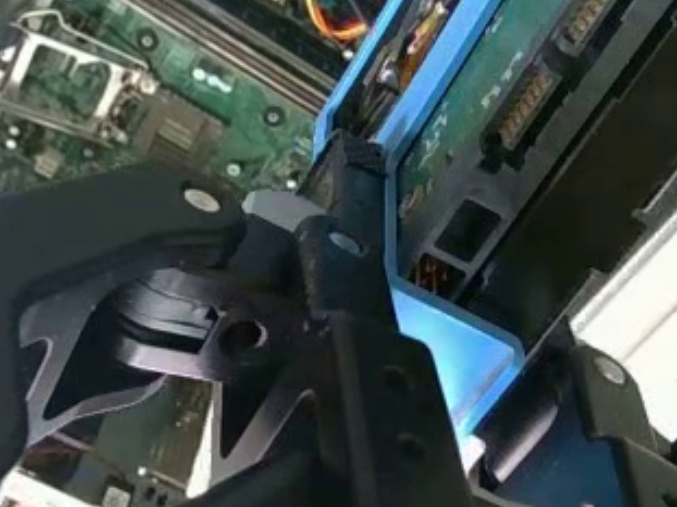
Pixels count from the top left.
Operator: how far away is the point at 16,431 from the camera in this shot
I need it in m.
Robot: 0.069
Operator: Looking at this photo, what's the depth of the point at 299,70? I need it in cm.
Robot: 44.6
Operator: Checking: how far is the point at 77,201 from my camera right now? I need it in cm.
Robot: 9.9
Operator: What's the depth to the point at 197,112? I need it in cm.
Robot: 46.5
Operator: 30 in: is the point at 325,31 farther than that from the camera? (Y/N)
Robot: N
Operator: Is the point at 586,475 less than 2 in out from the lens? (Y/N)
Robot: N
